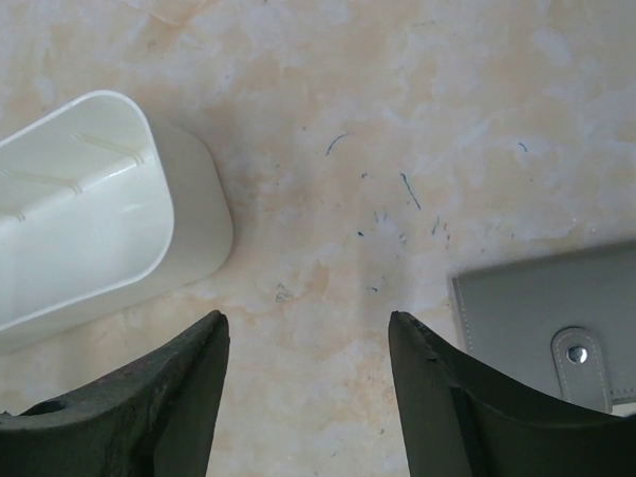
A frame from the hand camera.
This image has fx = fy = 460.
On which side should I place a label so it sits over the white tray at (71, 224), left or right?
Left.

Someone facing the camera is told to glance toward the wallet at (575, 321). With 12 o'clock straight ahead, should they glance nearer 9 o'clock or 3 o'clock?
9 o'clock.

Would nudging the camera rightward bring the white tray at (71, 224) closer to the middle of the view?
No.

